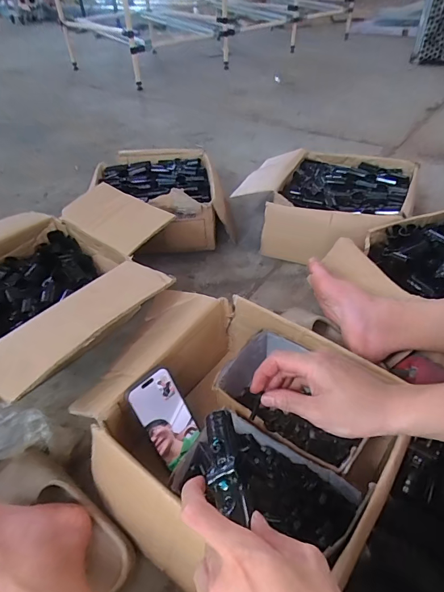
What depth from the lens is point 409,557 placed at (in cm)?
44.2

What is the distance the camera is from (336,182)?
1006mm

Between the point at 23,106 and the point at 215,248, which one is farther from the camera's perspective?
the point at 23,106

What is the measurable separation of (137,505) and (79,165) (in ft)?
4.177

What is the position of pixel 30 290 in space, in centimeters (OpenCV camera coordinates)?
(-38.1, -1.2, 74.8)

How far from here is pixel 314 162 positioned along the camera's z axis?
1.081 m

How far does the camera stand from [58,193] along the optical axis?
4.070 ft

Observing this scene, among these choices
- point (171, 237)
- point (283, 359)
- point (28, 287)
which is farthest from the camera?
point (171, 237)

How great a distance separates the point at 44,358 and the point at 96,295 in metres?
0.141

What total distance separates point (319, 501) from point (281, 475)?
51 millimetres

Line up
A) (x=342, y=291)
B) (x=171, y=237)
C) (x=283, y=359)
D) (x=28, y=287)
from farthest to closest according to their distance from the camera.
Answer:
(x=171, y=237) → (x=28, y=287) → (x=342, y=291) → (x=283, y=359)

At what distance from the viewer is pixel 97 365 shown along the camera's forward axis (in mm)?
695

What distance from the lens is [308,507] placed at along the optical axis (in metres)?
0.432

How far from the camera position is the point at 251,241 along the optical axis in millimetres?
1019

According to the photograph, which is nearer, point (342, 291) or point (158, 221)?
point (342, 291)

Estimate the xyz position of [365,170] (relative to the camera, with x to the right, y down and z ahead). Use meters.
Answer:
(0.390, -0.342, 1.023)

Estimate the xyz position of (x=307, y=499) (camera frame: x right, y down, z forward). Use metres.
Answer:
(0.099, 0.237, 0.438)

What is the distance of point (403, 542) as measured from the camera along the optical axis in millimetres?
452

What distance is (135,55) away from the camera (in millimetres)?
2156

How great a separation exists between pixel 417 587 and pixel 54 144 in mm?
1782

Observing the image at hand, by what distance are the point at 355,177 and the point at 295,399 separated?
0.824 meters

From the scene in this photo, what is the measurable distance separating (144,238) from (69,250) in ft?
0.704

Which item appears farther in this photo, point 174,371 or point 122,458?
point 174,371
